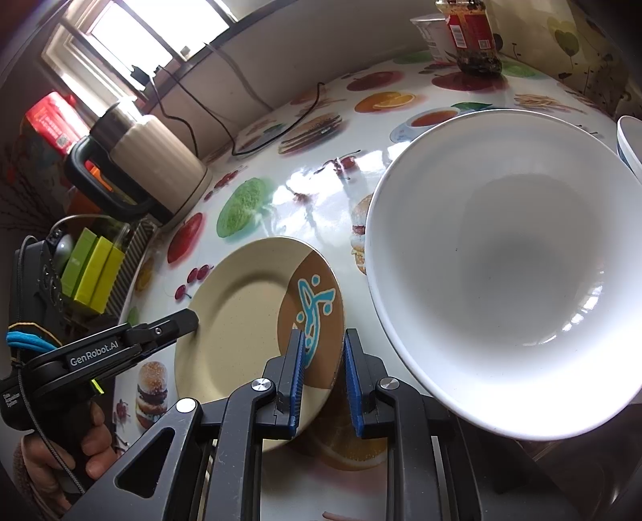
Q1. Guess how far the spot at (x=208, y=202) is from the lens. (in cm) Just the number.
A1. 33

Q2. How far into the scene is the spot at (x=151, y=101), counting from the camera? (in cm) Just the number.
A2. 37

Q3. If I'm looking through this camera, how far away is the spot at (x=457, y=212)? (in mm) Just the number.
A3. 78

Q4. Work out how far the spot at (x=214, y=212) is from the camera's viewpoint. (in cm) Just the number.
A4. 30

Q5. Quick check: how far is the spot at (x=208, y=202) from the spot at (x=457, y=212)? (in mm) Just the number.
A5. 340

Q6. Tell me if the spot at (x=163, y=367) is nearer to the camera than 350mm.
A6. Yes.

